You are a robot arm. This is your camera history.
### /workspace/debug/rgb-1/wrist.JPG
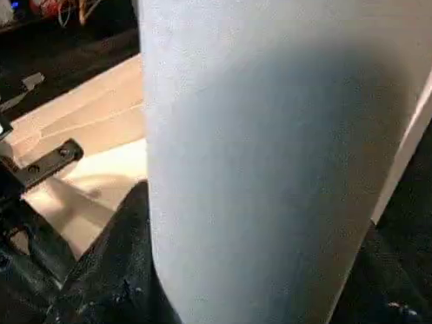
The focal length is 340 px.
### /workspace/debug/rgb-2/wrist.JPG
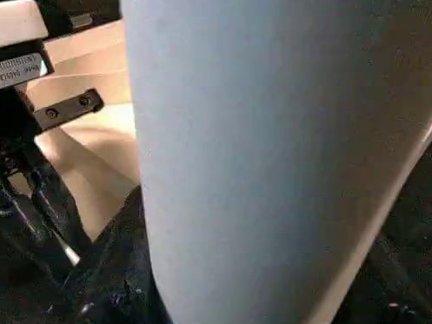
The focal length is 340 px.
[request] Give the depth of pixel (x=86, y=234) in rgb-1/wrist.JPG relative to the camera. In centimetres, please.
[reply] About 29.2 centimeters
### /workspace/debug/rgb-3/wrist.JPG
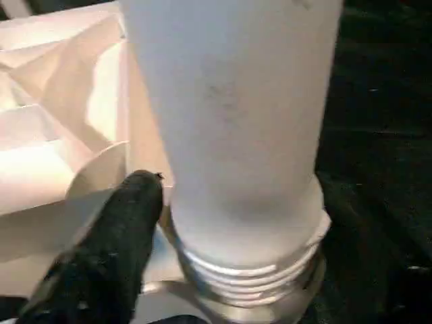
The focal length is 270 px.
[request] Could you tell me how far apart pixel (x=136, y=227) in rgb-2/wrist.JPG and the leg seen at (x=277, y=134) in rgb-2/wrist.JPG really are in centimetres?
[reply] About 4.5 centimeters
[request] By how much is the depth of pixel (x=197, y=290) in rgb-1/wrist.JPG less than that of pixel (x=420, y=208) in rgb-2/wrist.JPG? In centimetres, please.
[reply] 17.7 centimeters
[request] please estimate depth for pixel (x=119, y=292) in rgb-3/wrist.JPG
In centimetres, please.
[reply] About 6.2 centimeters
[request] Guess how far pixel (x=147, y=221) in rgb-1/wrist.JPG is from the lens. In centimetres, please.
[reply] About 7.9 centimeters
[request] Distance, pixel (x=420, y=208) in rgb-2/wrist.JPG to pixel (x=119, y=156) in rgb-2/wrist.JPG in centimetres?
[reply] About 23.1 centimeters
